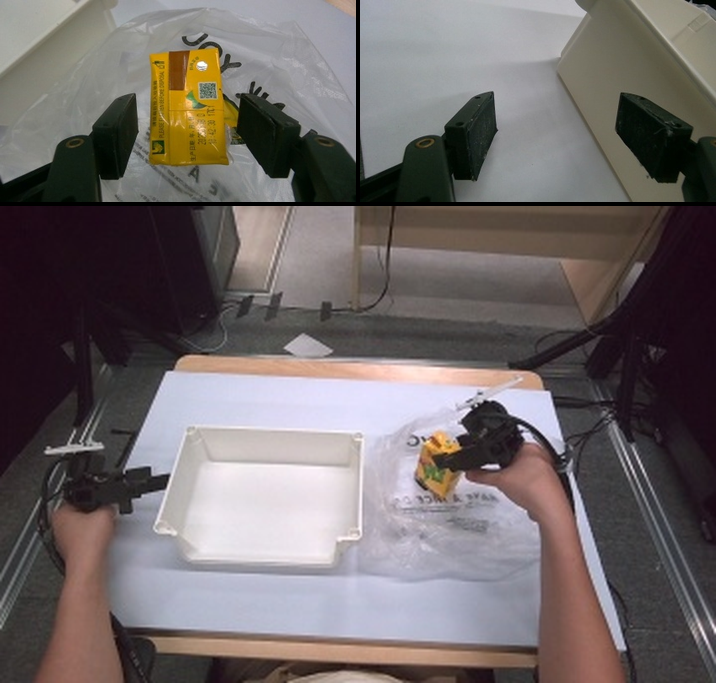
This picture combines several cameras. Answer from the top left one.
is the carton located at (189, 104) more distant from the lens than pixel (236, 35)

no

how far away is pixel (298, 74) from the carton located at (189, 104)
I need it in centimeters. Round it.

around 12 centimeters

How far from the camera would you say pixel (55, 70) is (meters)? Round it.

around 0.18 meters

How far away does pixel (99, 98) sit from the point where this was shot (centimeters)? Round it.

around 20 centimeters

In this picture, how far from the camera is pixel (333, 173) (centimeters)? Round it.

around 5 centimeters

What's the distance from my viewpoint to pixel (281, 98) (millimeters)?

around 174 millimeters

